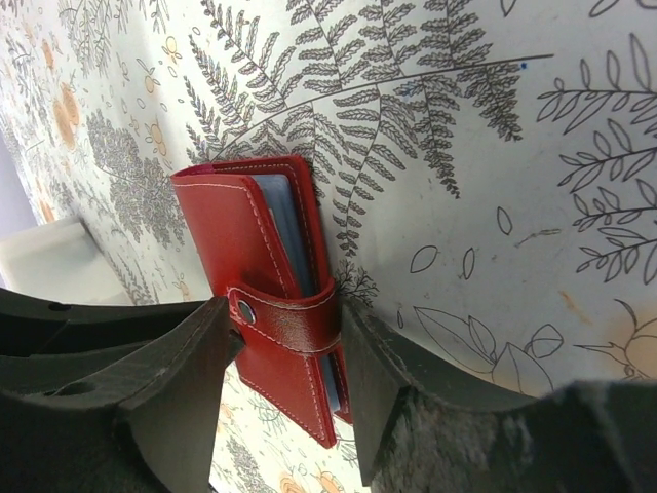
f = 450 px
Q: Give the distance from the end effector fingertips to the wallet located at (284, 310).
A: about 0.2 in
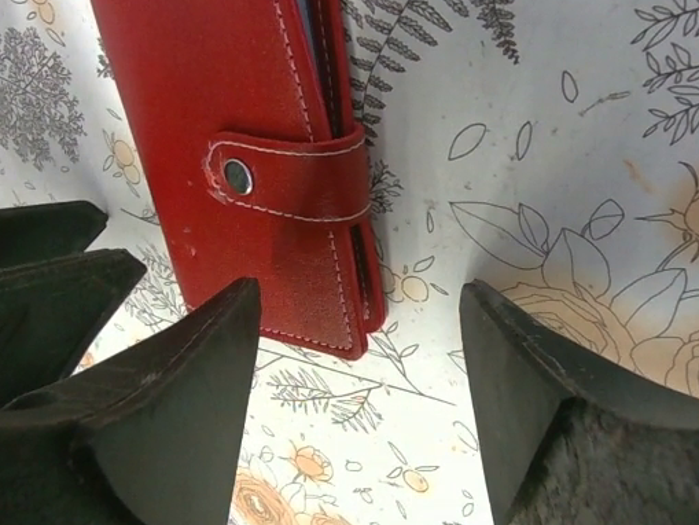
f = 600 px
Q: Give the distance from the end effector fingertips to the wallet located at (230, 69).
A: about 2.4 in
